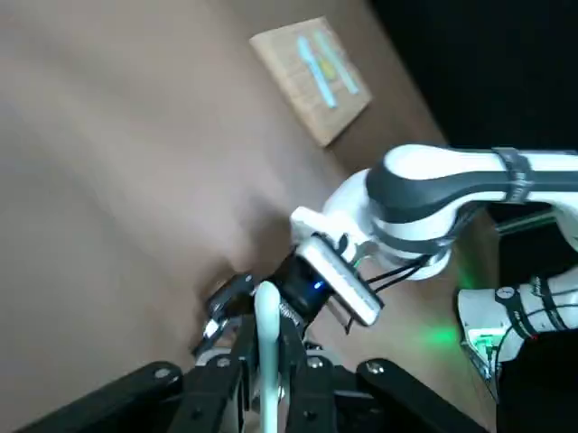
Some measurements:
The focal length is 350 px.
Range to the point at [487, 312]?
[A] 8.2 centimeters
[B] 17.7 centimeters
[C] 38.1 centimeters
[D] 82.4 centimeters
[D] 82.4 centimeters
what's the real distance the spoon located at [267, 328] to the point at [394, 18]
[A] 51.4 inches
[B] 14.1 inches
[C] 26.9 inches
[A] 51.4 inches
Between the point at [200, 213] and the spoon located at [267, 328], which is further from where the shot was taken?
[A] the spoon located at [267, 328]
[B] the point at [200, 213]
[B] the point at [200, 213]
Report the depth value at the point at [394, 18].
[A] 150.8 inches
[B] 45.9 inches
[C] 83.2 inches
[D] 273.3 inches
[B] 45.9 inches
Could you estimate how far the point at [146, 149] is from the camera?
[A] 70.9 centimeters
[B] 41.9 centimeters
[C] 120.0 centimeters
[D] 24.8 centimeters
[B] 41.9 centimeters
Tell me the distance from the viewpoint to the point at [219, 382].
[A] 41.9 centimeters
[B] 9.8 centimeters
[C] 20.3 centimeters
[B] 9.8 centimeters
